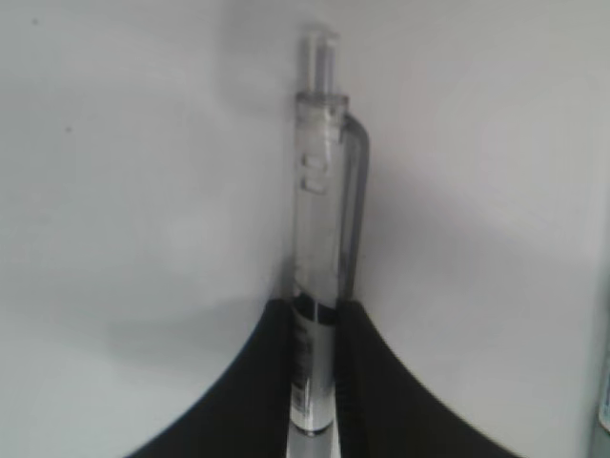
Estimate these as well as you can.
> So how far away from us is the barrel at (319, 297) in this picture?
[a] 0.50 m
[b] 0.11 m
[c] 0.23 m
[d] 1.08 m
b
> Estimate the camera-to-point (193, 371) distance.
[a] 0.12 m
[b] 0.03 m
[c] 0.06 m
a
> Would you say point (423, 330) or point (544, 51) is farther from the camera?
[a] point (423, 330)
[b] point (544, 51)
a
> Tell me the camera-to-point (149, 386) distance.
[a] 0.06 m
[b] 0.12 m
b
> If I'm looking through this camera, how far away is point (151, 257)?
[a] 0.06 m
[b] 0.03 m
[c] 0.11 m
c
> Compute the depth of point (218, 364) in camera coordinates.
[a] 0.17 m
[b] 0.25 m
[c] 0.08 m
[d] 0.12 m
d
